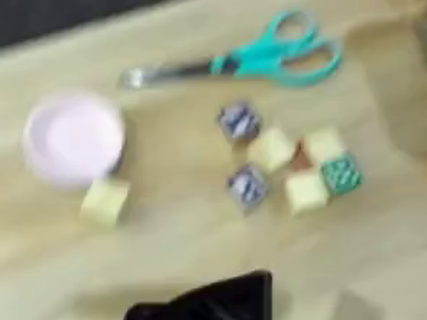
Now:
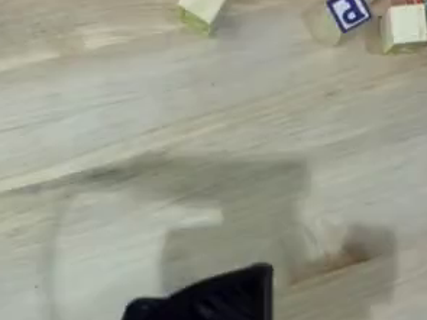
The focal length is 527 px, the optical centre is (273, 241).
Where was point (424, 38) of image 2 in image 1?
[325, 198]
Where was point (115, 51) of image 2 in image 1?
[24, 259]
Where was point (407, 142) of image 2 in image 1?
[330, 297]
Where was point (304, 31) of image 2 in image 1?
[211, 210]
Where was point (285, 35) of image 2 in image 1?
[194, 215]
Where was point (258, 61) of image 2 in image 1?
[170, 244]
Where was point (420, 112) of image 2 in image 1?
[337, 265]
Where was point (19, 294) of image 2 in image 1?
out of view
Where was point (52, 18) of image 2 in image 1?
out of view
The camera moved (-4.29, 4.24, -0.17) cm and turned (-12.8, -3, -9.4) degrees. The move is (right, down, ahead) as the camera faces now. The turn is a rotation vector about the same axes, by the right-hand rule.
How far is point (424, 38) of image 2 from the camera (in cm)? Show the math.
In image 1: (325, 198)
Lens distortion: small
Corrected for the turn = (325, 198) rotated by (12.8, 3, 9.4) degrees = (373, 87)
Disparity in x = 373 − 424 = -51 px
Pixels from centre = 373 − 273 = 100 px
Depth = (focal length × move right − pixels from centre × move ahead) ÷ disparity = (527 × (-4.29) − 100 × (-0.17)) ÷ (-51) = (-2260.83 − (-17)) ÷ (-51) = -2243.83 ÷ (-51) = 44.0 cm
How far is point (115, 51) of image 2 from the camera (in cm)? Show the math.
In image 1: (24, 259)
Lens distortion: small
Corrected for the turn = (24, 259) rotated by (12.8, 3, 9.4) degrees = (61, 102)
Disparity in x = 61 − 115 = -54 px
Pixels from centre = 61 − 273 = -212 px
Depth = (focal length × move right − pixels from centre × move ahead) ÷ disparity = (527 × (-4.29) − (-212) × (-0.17)) ÷ (-54) = (-2260.83 − 36.04) ÷ (-54) = -2296.87 ÷ (-54) = 42.5 cm
